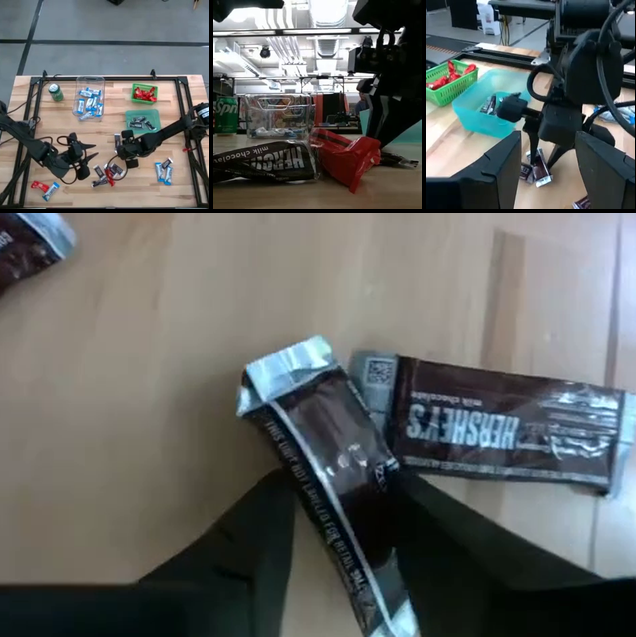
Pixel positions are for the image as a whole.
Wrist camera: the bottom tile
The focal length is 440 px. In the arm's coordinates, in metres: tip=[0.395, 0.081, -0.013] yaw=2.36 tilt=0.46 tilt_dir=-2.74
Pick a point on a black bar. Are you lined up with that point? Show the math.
Black bar: pixel (325, 472)
Going straight down, the gripper lands at: (351, 495)
Offset right in the image ~ -0.011 m
Offset up in the image ~ 0.007 m
Image right, in the arm's axes = (cos(yaw), sin(yaw)) = (cos(2.36), sin(2.36)) = (-0.710, 0.704)
Image up, in the arm's axes = (-sin(yaw), cos(yaw)) = (-0.704, -0.710)
Move = offset right * image right + offset up * image up = -0.011 * (-0.710, 0.704) + 0.007 * (-0.704, -0.710) = (0.003, -0.013) m
New position = tip + move = (0.395, 0.081) + (0.003, -0.013) = (0.398, 0.068) m
Distance to move = sqrt(0.003**2 + (-0.013)**2) = 0.013 m
Lined up (within 0.02 m)? 0.013 < 0.02, so yes
